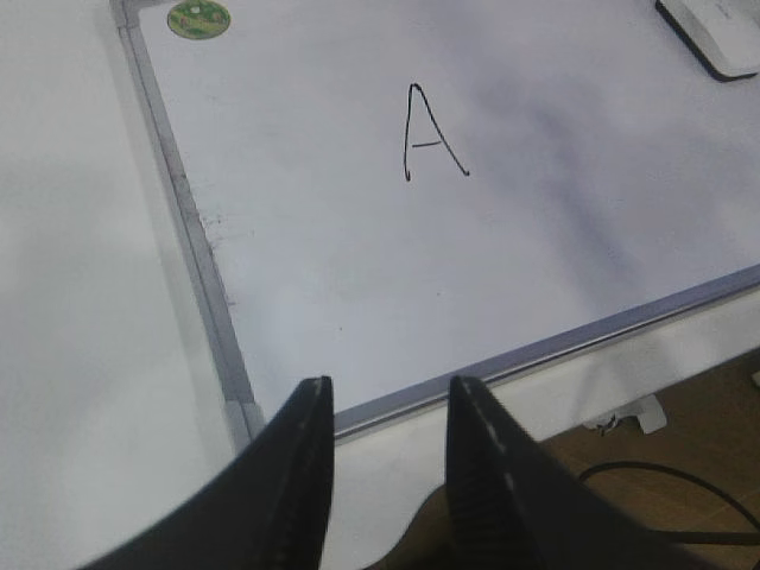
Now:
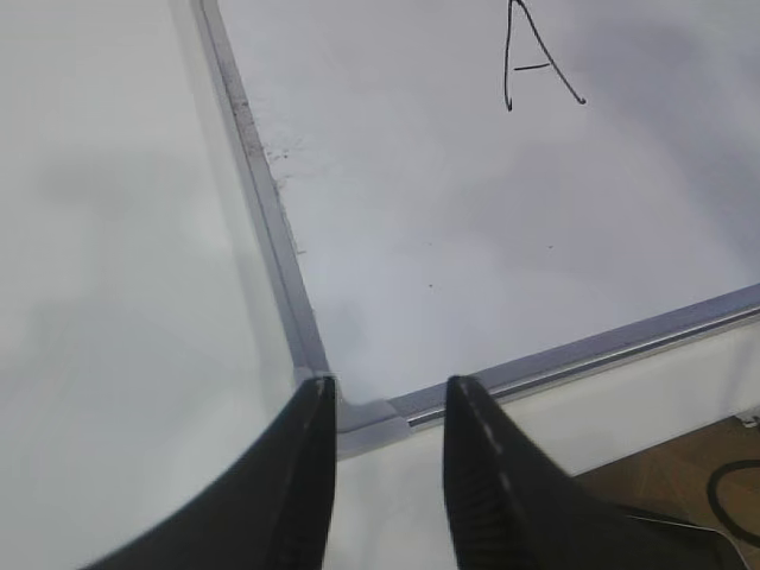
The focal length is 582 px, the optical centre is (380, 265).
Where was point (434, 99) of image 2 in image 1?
[346, 170]
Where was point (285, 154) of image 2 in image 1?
[218, 220]
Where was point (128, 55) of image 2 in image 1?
[77, 131]
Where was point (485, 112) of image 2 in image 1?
[388, 182]
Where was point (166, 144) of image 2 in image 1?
[112, 211]
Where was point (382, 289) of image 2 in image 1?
[302, 333]
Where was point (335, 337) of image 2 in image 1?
[261, 375]
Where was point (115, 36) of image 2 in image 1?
[65, 114]
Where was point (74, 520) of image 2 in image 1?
[35, 540]
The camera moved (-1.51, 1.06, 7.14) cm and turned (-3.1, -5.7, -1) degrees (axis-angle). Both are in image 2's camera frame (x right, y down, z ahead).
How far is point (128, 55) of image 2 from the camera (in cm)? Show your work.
In image 1: (77, 131)
Lens distortion: small
Without the rotation = (77, 131) rotated by (3.1, 5.7, 1) degrees = (146, 100)
Parallax in y = 100 - 55 = 45 px
Pixels from centre = 100 - 265 = -165 px
Depth = (focal length × move down - pixels from centre × move ahead) / parallax = (582 × 1.06 - (-165) × 7.14) / 45 = (616.92 - (-1178.1)) / 45 = 1795.02 / 45 = 39.9 cm
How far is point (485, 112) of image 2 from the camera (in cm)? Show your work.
In image 1: (388, 182)
Lens distortion: small
Without the rotation = (388, 182) rotated by (3.1, 5.7, 1) degrees = (448, 150)
Parallax in y = 150 - 112 = 38 px
Pixels from centre = 150 - 265 = -115 px
Depth = (focal length × move down - pixels from centre × move ahead) / parallax = (582 × 1.06 - (-115) × 7.14) / 38 = (616.92 - (-821.1)) / 38 = 1438.02 / 38 = 37.8 cm
